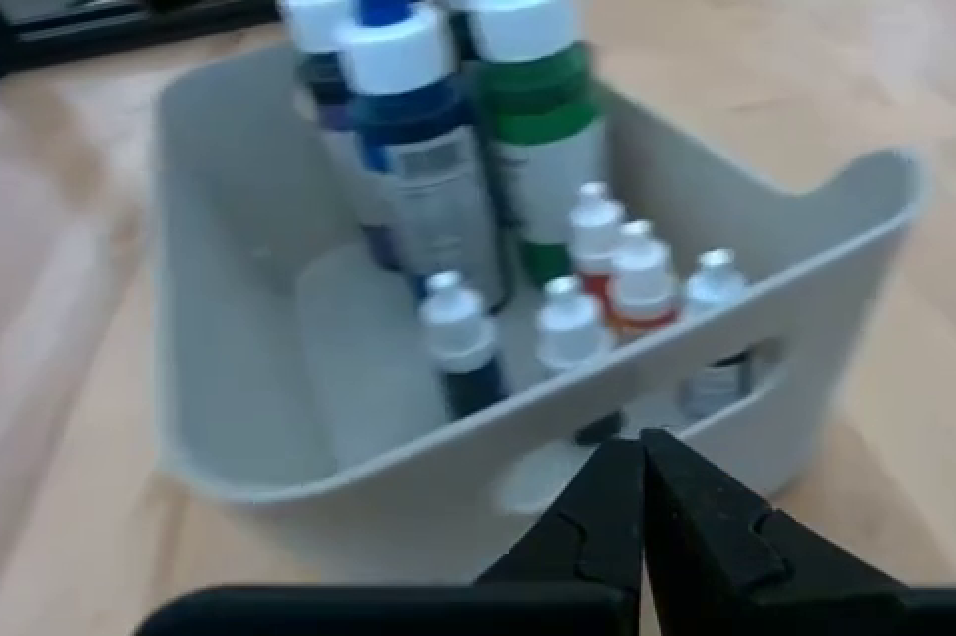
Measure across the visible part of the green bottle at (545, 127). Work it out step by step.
Physical size ≈ 3.5 cm
Opposite edges: (489, 139), (602, 115)
Size in the image = √((602 − 489)² + (139 − 115)²) = 116 px
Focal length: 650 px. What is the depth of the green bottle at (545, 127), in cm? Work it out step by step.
Depth = focal length × physical size / size in the image = 650 × 3.5 / 116 = 19.6 cm
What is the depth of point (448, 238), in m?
0.208
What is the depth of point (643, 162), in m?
0.205
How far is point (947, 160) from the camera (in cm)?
26.5
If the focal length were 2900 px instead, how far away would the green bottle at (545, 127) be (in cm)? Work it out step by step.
Depth = focal length × physical size / size in the image = 2900 × 3.5 / 116 = 87.5 cm
